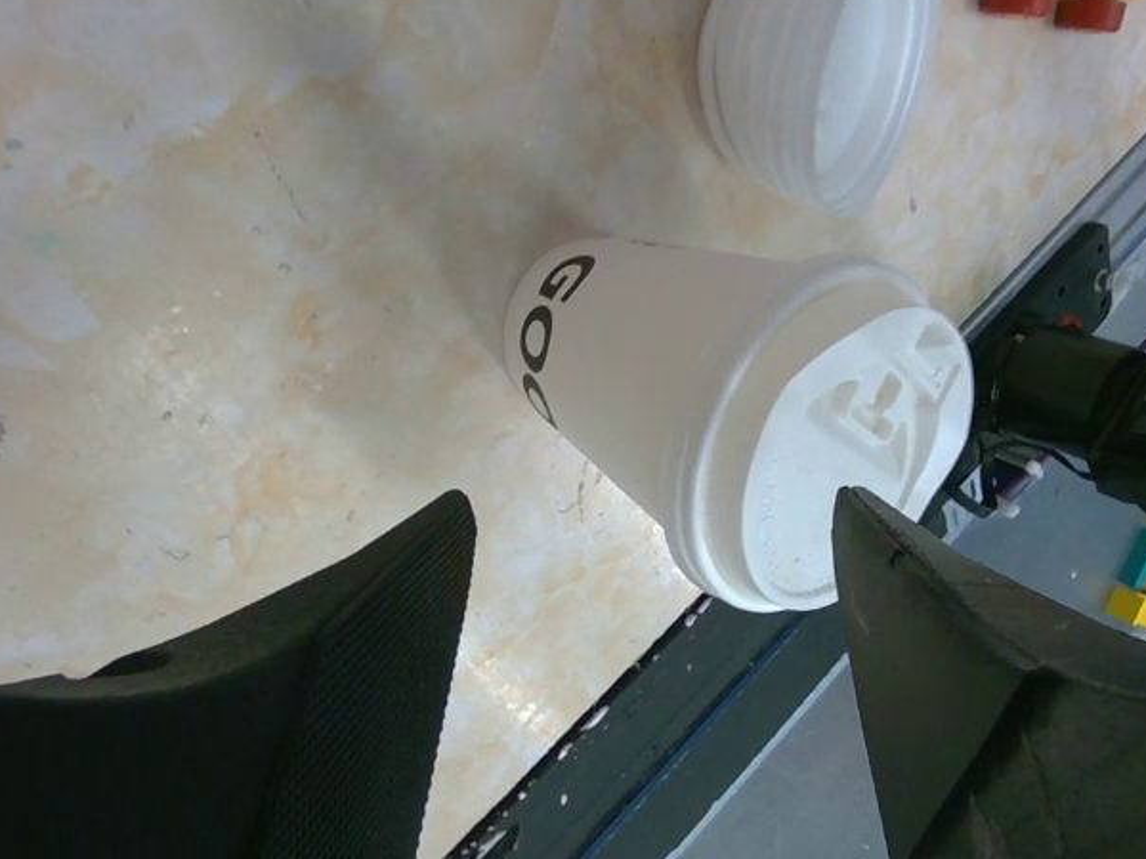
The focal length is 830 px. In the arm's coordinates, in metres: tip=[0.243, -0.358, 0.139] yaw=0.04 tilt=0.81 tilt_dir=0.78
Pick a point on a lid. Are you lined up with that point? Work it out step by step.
Lid: at (822, 14)
Where the gripper would land if it went straight down: (394, 348)
Gap right in the image ~ 0.110 m
Gap up in the image ~ 0.091 m
Image right, in the arm's axes = (cos(yaw), sin(yaw)) = (cos(0.04), sin(0.04)) = (0.999, 0.040)
Image up, in the arm's axes = (-sin(yaw), cos(yaw)) = (-0.040, 0.999)
Move = gap right * image right + gap up * image up = 0.110 * (0.999, 0.040) + 0.091 * (-0.040, 0.999) = (0.106, 0.095) m
Goal = tip + move = (0.243, -0.358) + (0.106, 0.095) = (0.349, -0.263) m
Distance to move = sqrt(0.106**2 + 0.095**2) = 0.142 m
Lined up (within 0.02 m)? 0.142 >= 0.02, so no
